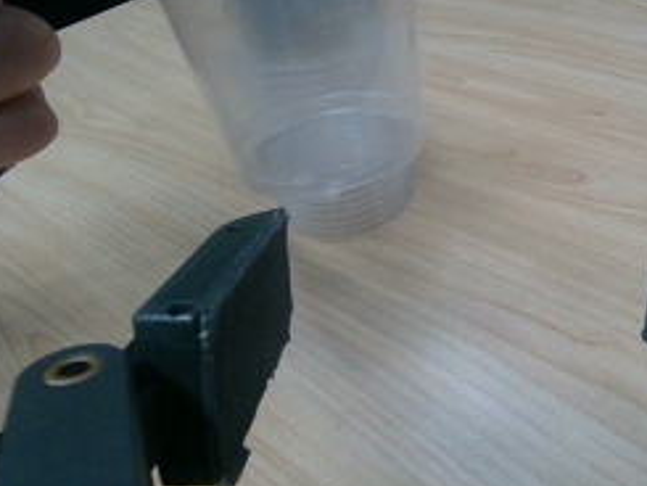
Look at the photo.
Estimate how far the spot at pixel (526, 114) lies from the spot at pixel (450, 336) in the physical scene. The real-world distance between the spot at pixel (450, 336) and the spot at pixel (526, 114) is approximately 173 mm.
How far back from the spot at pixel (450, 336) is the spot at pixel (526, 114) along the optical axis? In this image, the spot at pixel (526, 114) is behind the spot at pixel (450, 336) by roughly 106 mm.
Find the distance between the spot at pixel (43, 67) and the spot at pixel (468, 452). Measured in 3D, the distance from the spot at pixel (43, 67) to the spot at pixel (468, 452) is 173 mm.
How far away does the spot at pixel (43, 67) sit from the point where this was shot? The scene depth at the spot at pixel (43, 67) is 164 mm.
